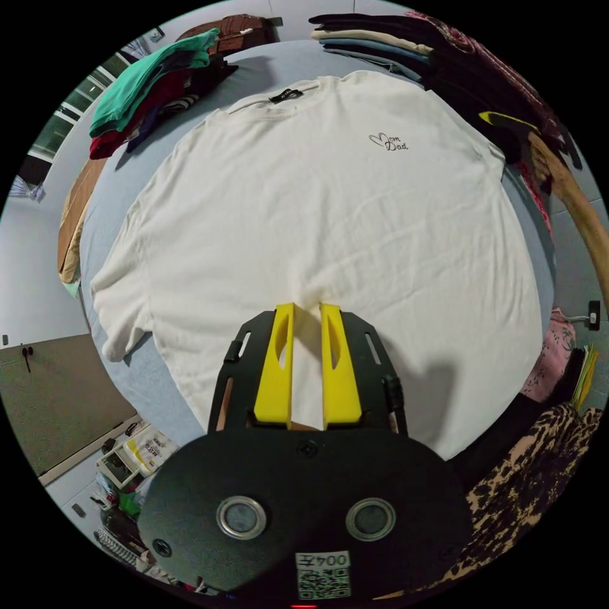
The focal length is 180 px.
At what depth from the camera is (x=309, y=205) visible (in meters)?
0.188

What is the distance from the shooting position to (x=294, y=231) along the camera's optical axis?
0.191 metres

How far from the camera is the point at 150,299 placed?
202 mm

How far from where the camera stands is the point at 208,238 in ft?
0.639

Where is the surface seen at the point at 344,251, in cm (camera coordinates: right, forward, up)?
(4.2, 18.9, 6.4)

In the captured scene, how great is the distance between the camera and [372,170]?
181 millimetres

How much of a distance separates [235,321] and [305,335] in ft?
0.272

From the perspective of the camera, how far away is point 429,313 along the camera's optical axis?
0.613 feet

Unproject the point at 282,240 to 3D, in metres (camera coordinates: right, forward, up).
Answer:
(-0.028, 0.192, 0.078)

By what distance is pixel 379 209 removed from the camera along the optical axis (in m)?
0.184

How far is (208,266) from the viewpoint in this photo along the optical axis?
196mm

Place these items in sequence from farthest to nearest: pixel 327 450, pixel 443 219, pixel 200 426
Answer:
pixel 200 426 > pixel 443 219 > pixel 327 450

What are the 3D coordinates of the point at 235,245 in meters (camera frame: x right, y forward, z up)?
(-0.086, 0.194, 0.077)

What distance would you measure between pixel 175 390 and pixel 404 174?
1.488 ft

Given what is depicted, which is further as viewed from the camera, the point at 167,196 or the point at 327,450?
the point at 167,196

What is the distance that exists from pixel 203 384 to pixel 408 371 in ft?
0.873

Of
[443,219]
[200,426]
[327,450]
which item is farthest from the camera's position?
[200,426]

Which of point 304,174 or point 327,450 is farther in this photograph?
point 304,174

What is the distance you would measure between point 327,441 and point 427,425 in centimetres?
25.6

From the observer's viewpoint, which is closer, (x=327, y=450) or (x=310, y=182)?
(x=327, y=450)

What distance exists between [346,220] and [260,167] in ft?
0.453

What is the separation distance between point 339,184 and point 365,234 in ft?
0.235

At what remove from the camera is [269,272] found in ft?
0.638
